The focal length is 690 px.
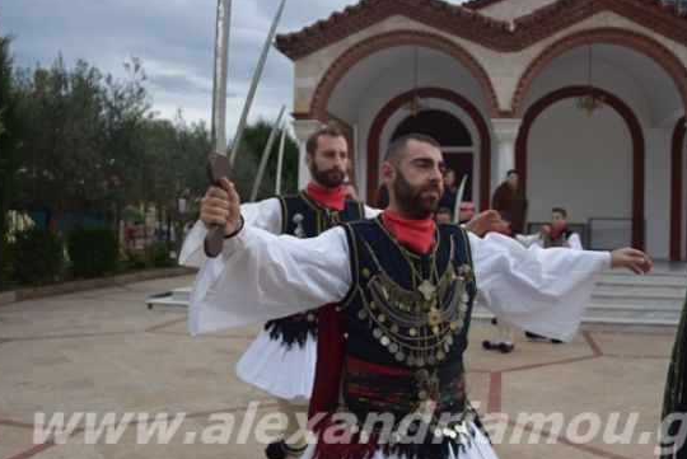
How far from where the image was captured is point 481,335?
9.86m

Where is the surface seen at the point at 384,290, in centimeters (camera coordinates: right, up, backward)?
(15, -22, -247)

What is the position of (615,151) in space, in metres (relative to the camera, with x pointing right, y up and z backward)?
(6.75, 1.93, -16.97)

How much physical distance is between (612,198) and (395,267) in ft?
52.4

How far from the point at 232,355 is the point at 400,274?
20.4 feet

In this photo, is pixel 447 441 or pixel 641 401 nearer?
pixel 447 441

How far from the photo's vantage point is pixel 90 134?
16.2 metres

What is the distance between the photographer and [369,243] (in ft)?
8.27

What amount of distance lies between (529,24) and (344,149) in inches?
410

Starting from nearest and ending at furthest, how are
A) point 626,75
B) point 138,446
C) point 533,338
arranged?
point 138,446, point 533,338, point 626,75

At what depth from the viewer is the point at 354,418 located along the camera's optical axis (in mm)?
2414

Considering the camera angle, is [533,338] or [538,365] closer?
[538,365]

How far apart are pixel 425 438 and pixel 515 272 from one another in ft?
2.76

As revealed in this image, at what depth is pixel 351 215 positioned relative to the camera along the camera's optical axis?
3991 mm

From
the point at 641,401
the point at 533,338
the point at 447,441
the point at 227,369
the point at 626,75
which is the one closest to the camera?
the point at 447,441

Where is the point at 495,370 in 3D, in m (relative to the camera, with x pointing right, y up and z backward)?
(1.68, -1.56, -7.56)

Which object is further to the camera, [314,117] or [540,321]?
[314,117]

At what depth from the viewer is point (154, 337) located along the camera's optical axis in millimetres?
9644

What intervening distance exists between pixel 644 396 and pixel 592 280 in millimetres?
4270

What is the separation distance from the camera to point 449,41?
13.2 meters

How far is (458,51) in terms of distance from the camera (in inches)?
520

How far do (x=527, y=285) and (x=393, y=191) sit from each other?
0.70 metres

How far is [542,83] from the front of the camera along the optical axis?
55.1ft
